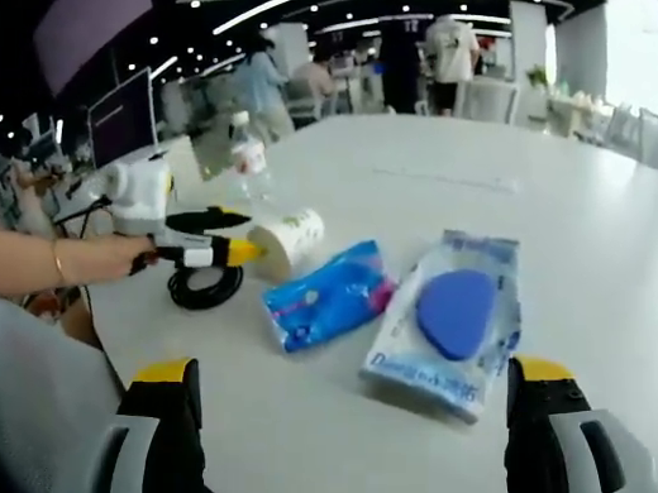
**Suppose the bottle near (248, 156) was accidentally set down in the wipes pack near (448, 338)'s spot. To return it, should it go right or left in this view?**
Left.

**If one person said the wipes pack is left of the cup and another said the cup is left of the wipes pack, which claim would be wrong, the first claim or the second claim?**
The first claim.

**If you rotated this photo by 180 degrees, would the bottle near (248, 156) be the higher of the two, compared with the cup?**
No.

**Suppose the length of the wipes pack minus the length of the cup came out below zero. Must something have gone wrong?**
Yes.

